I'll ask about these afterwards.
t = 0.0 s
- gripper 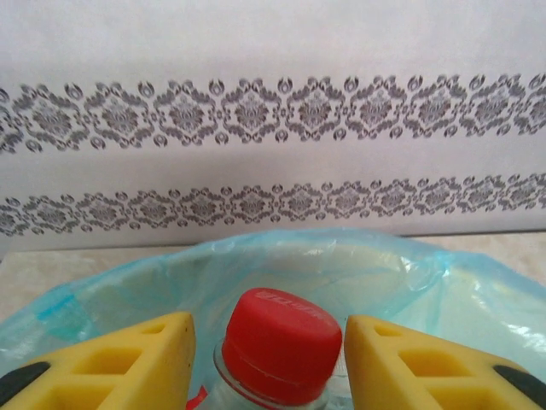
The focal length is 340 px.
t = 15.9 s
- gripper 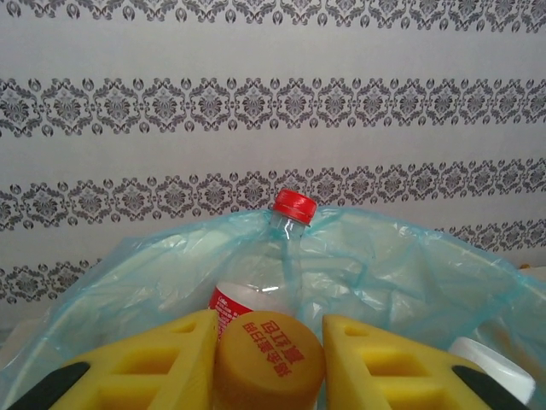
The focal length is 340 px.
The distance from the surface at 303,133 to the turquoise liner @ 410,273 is 30.8 cm.
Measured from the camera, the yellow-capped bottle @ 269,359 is 8.1 cm away.
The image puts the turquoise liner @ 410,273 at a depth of 23.9 cm.
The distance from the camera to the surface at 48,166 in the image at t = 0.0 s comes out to 34.0 cm.
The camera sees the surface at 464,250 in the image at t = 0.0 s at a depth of 46.1 cm.
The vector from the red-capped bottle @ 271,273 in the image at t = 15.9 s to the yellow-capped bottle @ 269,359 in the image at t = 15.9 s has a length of 17.1 cm.
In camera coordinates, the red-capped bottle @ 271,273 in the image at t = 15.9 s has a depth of 25.1 cm.
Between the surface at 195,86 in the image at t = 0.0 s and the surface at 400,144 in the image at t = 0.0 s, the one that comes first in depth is the surface at 195,86 in the image at t = 0.0 s.
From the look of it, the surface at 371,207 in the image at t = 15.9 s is 58.3 cm from the camera.
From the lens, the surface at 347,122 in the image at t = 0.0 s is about 33.1 cm away.
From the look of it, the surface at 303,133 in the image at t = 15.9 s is 49.9 cm from the camera.
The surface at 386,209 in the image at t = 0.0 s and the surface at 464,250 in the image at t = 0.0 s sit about 13.0 cm from each other.
